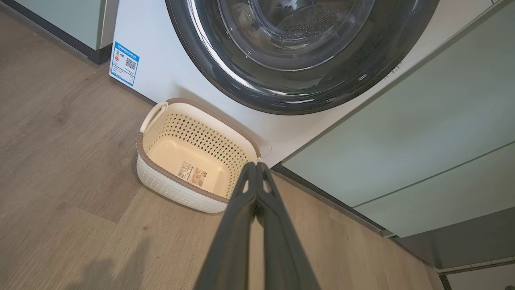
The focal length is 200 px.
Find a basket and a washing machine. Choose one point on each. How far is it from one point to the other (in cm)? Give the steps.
Basket: at (195, 151), depth ≈ 59.3 cm
Washing machine: at (281, 63), depth ≈ 44.1 cm
Offset in the image plane ≈ 31.3 cm
Depth offset = 59.3 - 44.1 = 15.2 cm
Straight-line distance = √(offset in the image plane² + depth offset²) = √(31.3² + 15.2²) = 34.8 cm
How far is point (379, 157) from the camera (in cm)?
61.0
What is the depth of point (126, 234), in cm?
39.7
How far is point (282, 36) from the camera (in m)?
0.42
